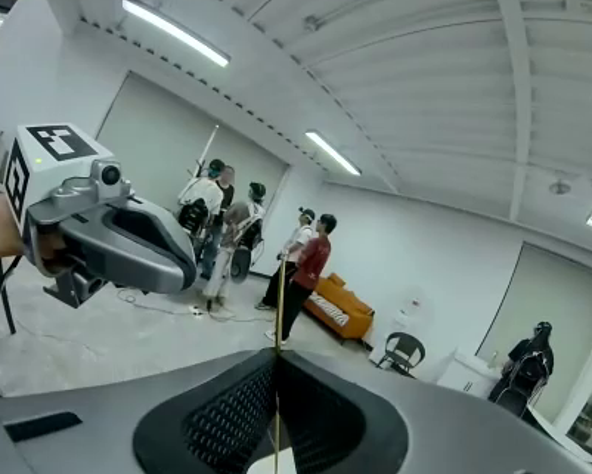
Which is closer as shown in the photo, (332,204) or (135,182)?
(135,182)

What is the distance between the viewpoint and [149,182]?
9.959ft

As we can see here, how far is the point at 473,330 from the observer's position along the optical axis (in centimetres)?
246.1

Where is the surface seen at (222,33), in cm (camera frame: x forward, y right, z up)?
(167.7, -69.1, 202.2)

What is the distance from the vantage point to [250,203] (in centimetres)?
252.4

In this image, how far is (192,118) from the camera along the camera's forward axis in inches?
123.87

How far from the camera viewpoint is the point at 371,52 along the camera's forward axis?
1.410m

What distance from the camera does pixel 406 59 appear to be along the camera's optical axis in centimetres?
133.1

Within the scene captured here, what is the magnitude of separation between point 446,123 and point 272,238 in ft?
11.591

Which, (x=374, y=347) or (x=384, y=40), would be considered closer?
(x=384, y=40)

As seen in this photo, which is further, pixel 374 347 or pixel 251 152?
pixel 251 152

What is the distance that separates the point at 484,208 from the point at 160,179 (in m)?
4.837

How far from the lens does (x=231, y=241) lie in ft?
8.045

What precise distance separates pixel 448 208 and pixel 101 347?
14.158 ft

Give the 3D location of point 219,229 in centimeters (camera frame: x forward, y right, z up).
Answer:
(283.8, -101.3, 9.9)

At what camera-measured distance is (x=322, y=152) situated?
3.954 meters

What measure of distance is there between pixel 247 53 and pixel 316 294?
3597mm

